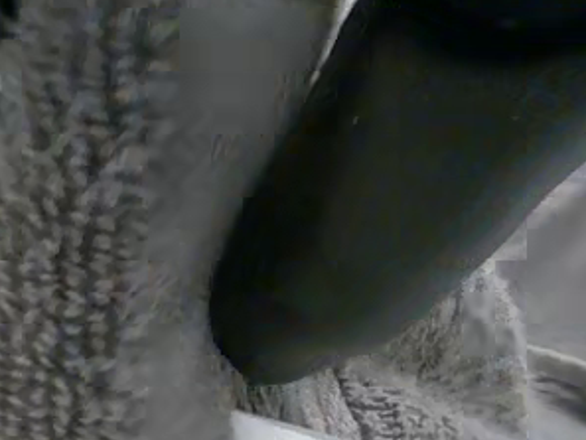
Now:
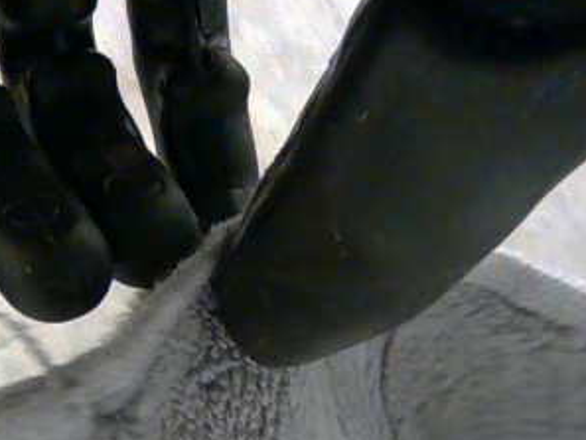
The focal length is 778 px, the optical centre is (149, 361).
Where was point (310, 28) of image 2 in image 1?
out of view
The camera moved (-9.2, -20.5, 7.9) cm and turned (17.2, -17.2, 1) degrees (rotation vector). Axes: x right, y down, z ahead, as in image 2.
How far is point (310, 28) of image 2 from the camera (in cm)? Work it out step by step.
Match in image 1: out of view, so can't triangulate
Estimated depth ≈ 74.2 cm
